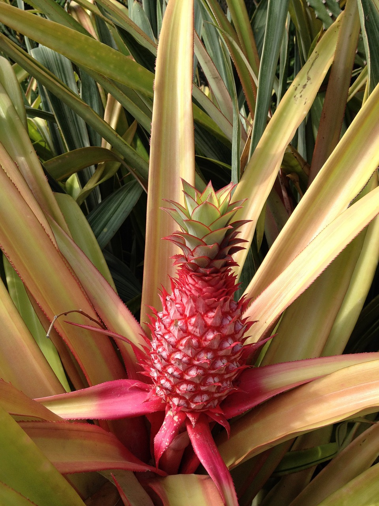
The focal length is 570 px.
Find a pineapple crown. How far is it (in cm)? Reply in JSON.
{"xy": [205, 227], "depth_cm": 41.6}
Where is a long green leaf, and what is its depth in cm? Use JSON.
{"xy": [281, 136], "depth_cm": 57.7}
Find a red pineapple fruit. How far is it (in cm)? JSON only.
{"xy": [200, 308], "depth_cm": 44.0}
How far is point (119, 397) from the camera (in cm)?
45.2
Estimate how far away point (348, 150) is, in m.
0.526
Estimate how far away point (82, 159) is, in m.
0.687
